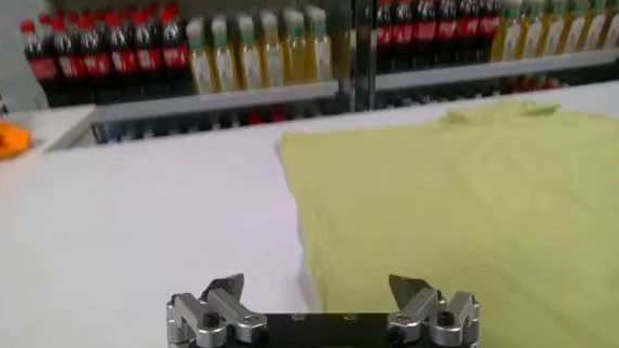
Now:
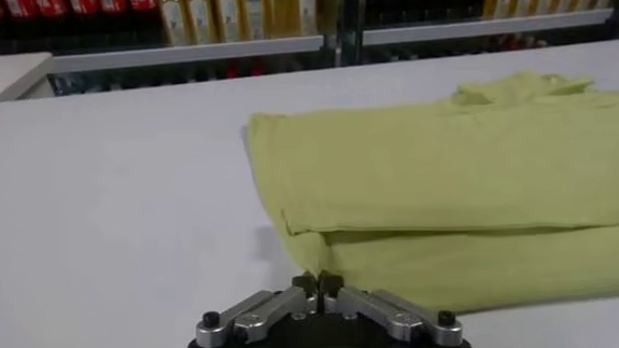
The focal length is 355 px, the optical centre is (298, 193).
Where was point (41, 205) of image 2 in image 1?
[88, 237]
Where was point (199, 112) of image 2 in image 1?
[223, 156]
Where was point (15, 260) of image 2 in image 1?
[67, 282]
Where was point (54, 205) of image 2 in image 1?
[99, 237]
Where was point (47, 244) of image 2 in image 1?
[93, 269]
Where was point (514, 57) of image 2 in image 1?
[514, 99]
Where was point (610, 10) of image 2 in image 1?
out of view
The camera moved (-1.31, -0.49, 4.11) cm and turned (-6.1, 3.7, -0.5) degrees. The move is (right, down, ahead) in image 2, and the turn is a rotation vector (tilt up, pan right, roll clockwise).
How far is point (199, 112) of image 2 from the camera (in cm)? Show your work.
Match in image 1: (223, 156)
Lens distortion: small
With the camera's turn undone = (223, 156) rotated by (6.1, -3.7, 0.5) degrees = (198, 116)
Disparity in y = 116 - 112 = 4 px, too small to triangulate
Depth by eye ≈ 42.9 cm
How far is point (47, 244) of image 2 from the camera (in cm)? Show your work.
Match in image 1: (93, 269)
Lens distortion: small
With the camera's turn undone = (93, 269) rotated by (6.1, -3.7, 0.5) degrees = (65, 231)
Disparity in x = 65 - 47 = 18 px
Pixels from centre = 65 - 298 = -233 px
Depth = (focal length × move right - pixels from centre × move ahead) / disparity = (355 × (-1.31) - (-233) × 4.11) / 18 = (-465.05 - (-957.63)) / 18 = 492.58 / 18 = 27.4 cm
